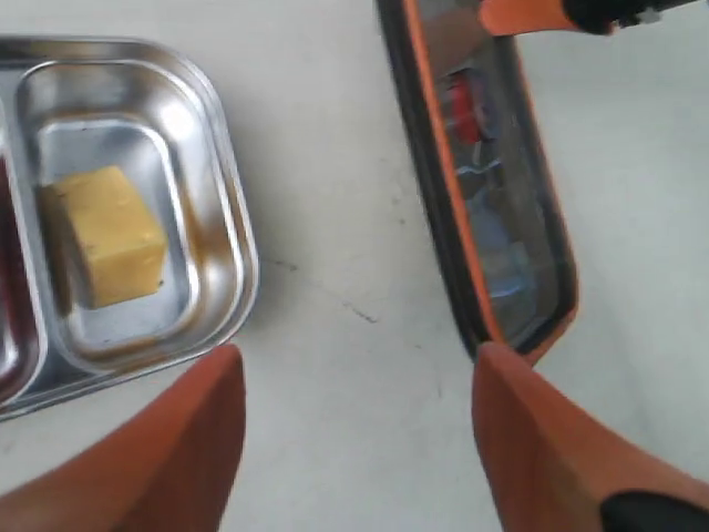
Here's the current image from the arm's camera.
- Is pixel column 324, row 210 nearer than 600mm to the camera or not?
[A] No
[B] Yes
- B
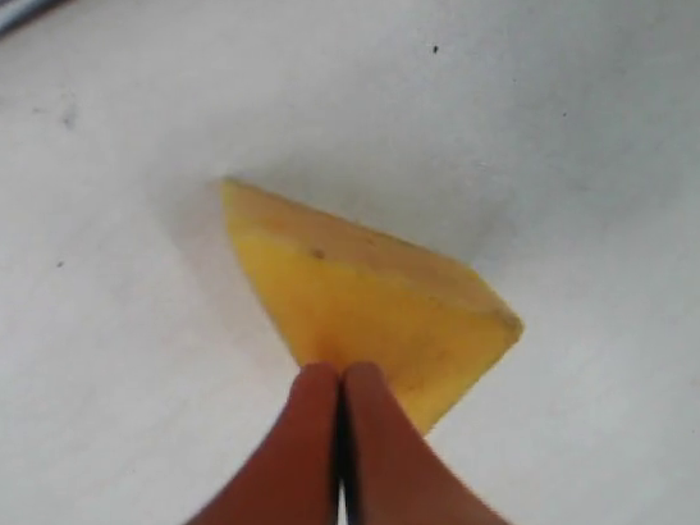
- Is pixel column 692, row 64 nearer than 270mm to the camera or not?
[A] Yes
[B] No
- A
